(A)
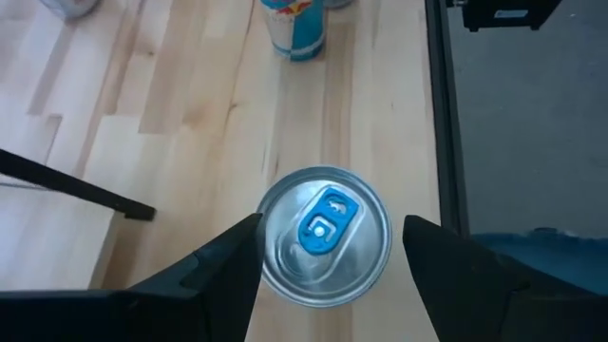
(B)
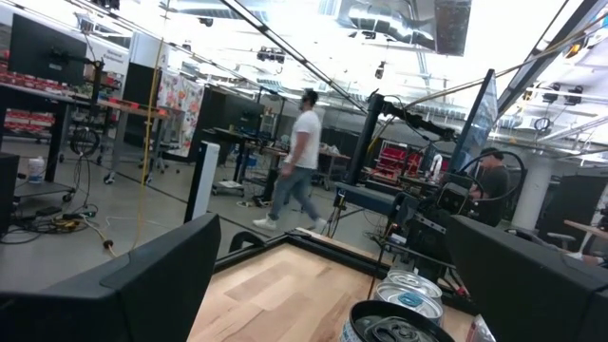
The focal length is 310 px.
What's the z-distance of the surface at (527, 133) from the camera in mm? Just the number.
4545
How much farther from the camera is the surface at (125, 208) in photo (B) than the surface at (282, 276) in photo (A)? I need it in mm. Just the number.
2722
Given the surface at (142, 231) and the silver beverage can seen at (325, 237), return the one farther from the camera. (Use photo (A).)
surface at (142, 231)
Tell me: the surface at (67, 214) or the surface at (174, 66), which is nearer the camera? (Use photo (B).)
surface at (67, 214)
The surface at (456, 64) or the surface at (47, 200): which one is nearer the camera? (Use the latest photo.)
surface at (47, 200)
